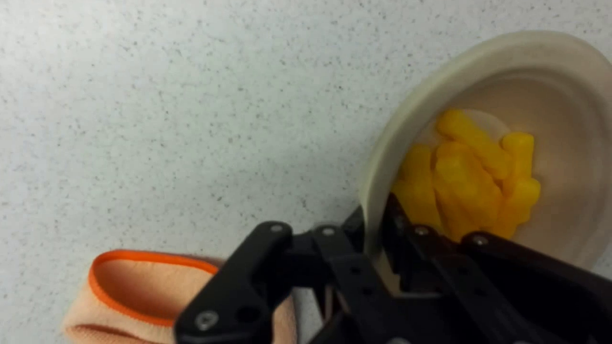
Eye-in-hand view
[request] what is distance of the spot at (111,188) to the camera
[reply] around 8.0 in
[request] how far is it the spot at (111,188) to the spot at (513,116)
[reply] around 8.8 in
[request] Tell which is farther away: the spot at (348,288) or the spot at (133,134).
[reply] the spot at (133,134)
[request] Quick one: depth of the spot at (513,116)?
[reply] around 7.1 in
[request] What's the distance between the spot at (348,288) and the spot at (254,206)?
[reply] around 4.9 in
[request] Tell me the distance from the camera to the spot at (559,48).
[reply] around 5.4 in
